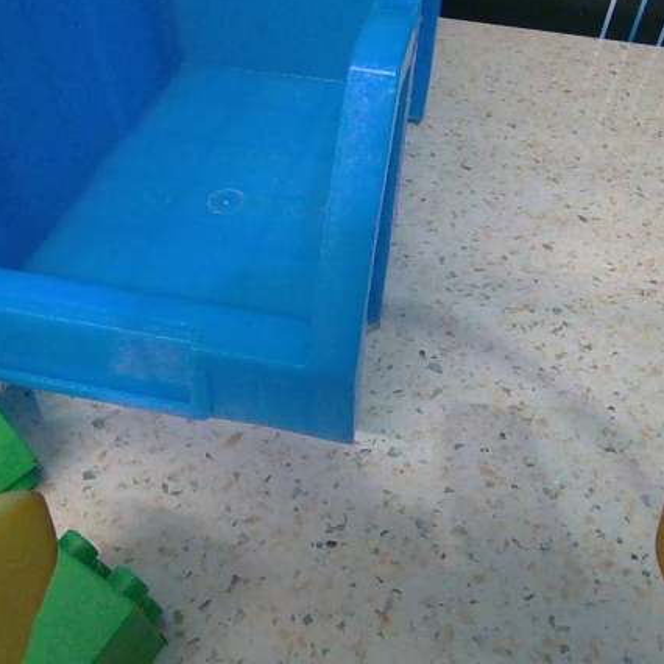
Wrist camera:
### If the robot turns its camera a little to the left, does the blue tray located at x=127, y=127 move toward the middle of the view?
yes

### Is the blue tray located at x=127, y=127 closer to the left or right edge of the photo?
left

